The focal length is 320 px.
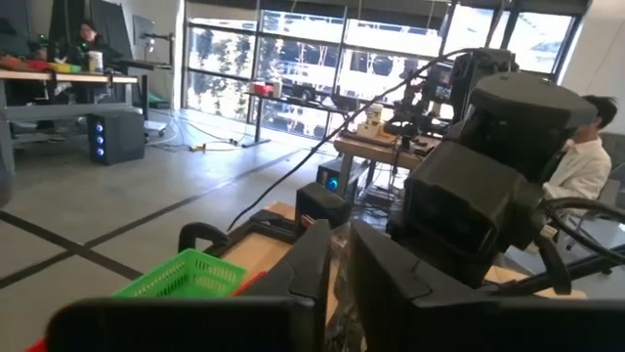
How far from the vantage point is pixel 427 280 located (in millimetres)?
64

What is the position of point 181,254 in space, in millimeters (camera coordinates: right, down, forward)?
(-211, 120, 498)

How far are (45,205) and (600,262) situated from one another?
3.024 meters

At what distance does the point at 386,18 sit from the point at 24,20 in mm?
4108

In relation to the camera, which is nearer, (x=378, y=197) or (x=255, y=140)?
(x=378, y=197)

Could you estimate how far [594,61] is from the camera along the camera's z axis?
3266mm

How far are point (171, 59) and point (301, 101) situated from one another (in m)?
2.140

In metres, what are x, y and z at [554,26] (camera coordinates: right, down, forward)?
(2.624, -1.661, 3.421)

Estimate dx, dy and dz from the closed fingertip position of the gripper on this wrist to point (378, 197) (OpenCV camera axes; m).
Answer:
(0.557, 0.143, 2.705)

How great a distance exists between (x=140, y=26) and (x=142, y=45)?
24.3cm

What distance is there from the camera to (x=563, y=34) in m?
3.404

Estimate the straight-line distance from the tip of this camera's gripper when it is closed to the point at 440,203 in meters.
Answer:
0.065

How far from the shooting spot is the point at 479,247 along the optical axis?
0.151 meters

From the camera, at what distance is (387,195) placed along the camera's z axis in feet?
9.383

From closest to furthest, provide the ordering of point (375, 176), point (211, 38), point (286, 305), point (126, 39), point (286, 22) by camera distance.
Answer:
point (286, 305) → point (375, 176) → point (126, 39) → point (286, 22) → point (211, 38)

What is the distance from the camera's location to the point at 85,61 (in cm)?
310.4

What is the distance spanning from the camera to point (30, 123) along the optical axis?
10.582 feet

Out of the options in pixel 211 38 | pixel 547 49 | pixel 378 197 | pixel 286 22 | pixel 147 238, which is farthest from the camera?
pixel 211 38

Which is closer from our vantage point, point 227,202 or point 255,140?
point 227,202

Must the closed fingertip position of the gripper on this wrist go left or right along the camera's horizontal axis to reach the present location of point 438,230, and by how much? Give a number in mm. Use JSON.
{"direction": "right", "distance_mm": 53}

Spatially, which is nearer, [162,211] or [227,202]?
[162,211]

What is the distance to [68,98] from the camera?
9.879ft

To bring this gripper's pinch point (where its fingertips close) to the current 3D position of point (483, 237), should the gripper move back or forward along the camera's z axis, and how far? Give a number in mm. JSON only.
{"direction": "forward", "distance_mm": 36}

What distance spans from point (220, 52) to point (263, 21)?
33.02 inches

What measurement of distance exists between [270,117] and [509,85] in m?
4.840

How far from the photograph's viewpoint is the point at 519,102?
0.571ft

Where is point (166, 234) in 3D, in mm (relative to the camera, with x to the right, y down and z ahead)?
(-1034, 387, 2197)
